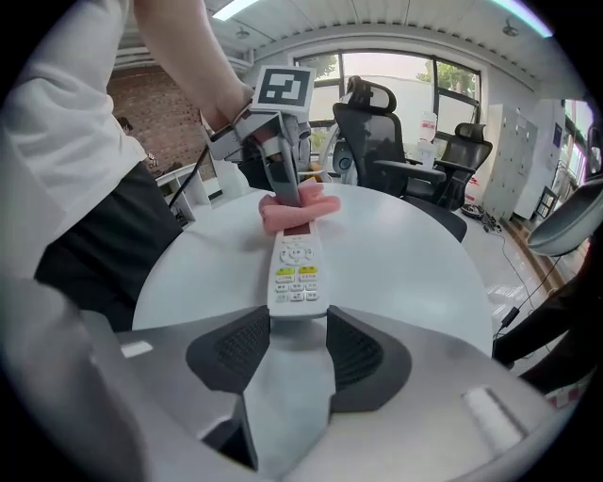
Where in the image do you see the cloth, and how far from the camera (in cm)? [288, 212], 17.6 cm
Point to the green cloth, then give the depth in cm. No green cloth in this image.
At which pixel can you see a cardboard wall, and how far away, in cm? No cardboard wall in view.
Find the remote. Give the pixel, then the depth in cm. [296, 272], 12.3 cm
